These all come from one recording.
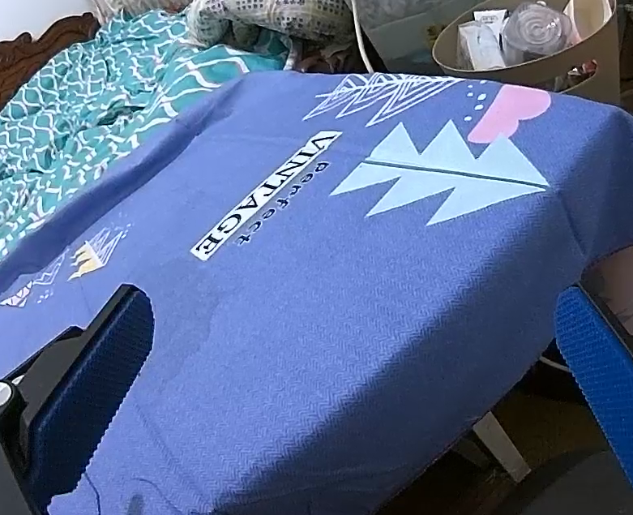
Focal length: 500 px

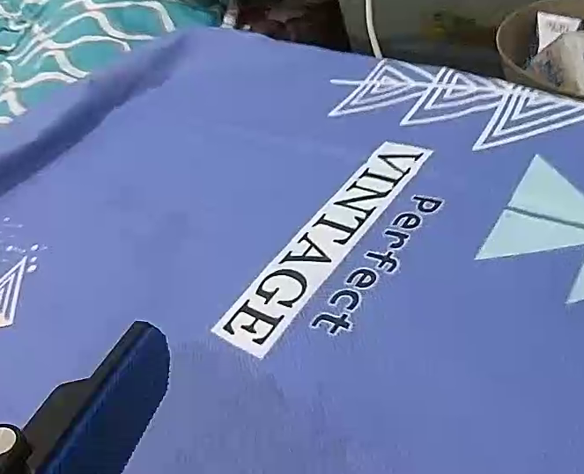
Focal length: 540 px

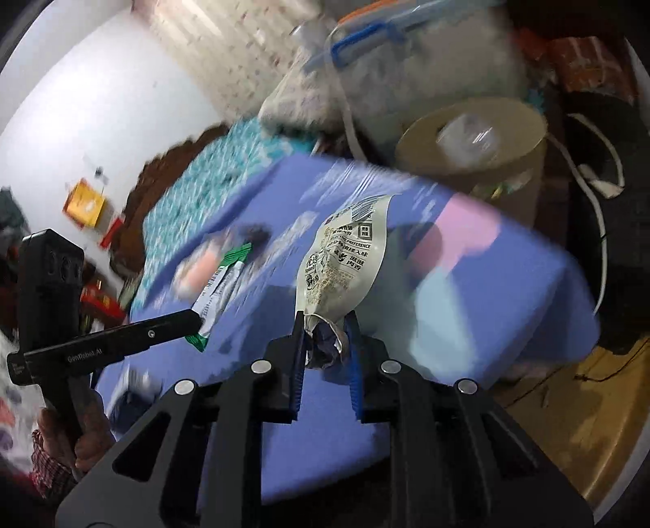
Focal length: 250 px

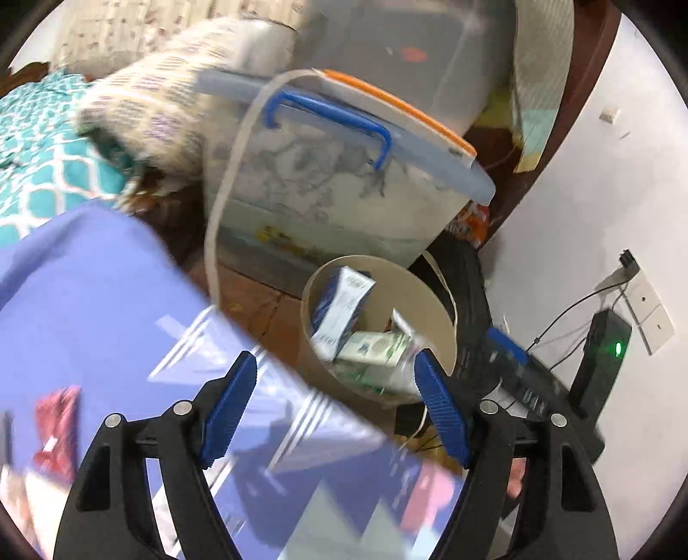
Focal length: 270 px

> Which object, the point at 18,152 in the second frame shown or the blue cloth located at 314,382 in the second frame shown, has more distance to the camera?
the point at 18,152 in the second frame shown
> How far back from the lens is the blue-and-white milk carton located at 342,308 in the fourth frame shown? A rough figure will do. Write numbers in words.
twelve inches
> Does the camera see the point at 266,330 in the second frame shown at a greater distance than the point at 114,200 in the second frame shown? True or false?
false
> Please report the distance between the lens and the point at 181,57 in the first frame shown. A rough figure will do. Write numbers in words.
forty-one inches
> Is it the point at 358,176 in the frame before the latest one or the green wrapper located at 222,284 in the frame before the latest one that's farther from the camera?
the point at 358,176 in the frame before the latest one
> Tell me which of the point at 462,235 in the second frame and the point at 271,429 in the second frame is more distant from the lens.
the point at 462,235 in the second frame
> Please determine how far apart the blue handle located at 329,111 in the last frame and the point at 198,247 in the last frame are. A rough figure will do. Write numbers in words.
sixteen inches
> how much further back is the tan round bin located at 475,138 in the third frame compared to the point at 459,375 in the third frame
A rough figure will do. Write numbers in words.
five inches
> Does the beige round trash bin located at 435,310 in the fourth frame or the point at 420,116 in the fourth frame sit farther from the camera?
the beige round trash bin located at 435,310 in the fourth frame
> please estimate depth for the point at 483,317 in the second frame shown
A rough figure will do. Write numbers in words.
nine inches
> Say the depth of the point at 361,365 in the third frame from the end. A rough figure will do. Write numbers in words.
nine inches
